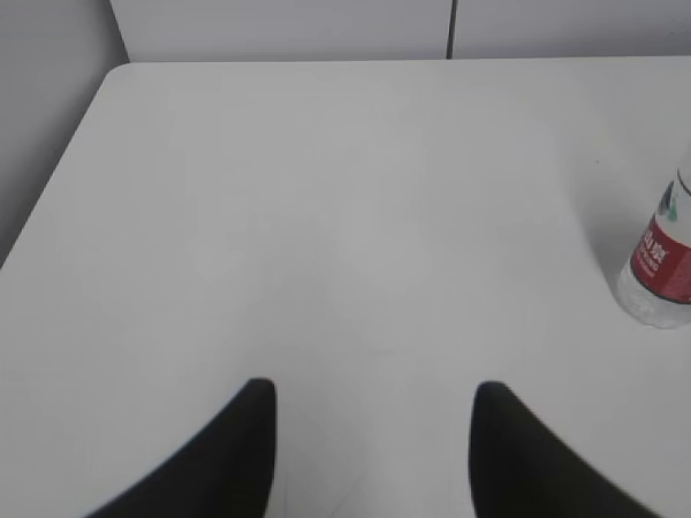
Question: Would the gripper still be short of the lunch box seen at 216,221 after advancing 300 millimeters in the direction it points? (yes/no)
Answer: lunch box not found

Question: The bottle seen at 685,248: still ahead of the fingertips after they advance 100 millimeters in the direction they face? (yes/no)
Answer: yes

